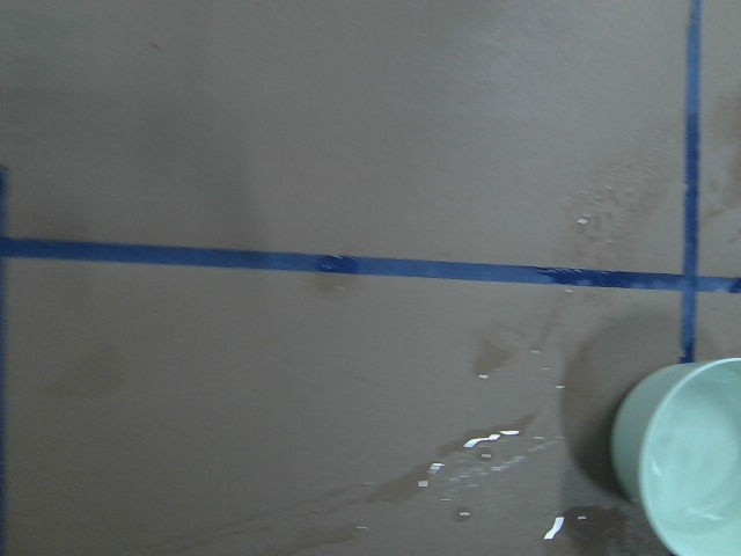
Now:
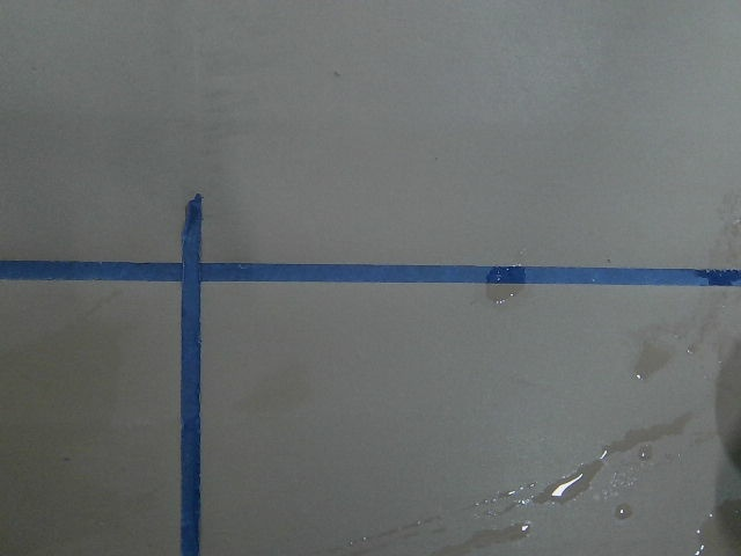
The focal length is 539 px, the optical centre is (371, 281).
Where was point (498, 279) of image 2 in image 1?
[328, 268]
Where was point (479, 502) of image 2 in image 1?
[306, 501]
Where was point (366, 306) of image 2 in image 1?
[188, 294]
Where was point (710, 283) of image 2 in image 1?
[553, 281]
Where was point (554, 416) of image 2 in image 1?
[387, 413]
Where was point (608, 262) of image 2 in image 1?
[447, 256]
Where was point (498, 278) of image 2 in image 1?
[328, 267]
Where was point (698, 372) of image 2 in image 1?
[542, 371]
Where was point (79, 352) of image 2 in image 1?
out of view
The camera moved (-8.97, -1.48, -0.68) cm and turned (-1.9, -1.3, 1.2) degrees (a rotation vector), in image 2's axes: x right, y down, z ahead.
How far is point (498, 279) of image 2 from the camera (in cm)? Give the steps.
Match in image 1: (328, 268)
Lens distortion: small
With the camera's turn undone = (328, 268) rotated by (1.9, 1.3, -1.2) degrees = (340, 251)
Parallax in x = 340 − 498 = -158 px
Pixels from centre = 340 − 371 = -31 px
Depth = (focal length × move right − pixels from centre × move ahead) / parallax = (539 × (-8.97) − (-31) × (-0.68)) / (-158) = (-4834.83 − 21.08) / (-158) = -4855.91 / (-158) = 30.7 cm
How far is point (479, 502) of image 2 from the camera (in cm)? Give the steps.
Match in image 1: (306, 501)
Lens distortion: small
With the camera's turn undone = (306, 501) rotated by (1.9, 1.3, -1.2) degrees = (323, 481)
Parallax in x = 323 − 479 = -156 px
Pixels from centre = 323 − 371 = -48 px
Depth = (focal length × move right − pixels from centre × move ahead) / parallax = (539 × (-8.97) − (-48) × (-0.68)) / (-156) = (-4834.83 − 32.64) / (-156) = -4867.47 / (-156) = 31.2 cm
